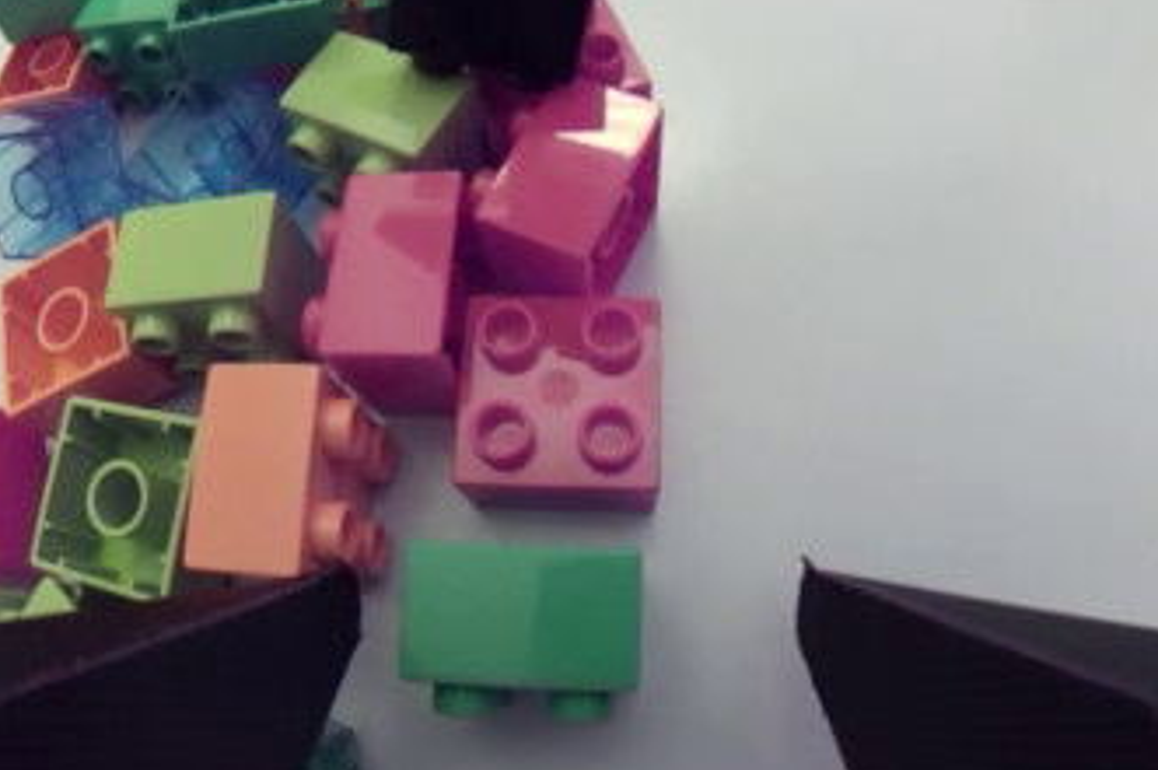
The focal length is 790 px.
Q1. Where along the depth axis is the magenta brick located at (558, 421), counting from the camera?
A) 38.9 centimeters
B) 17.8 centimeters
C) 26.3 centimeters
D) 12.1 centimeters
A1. D

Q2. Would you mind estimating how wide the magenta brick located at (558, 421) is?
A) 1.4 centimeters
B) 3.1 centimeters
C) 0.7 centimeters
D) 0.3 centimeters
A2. B

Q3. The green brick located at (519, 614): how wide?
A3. 1.8 centimeters

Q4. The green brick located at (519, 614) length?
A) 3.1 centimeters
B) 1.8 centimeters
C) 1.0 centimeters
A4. A

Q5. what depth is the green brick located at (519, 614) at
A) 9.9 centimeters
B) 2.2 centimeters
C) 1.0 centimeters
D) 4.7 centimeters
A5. A

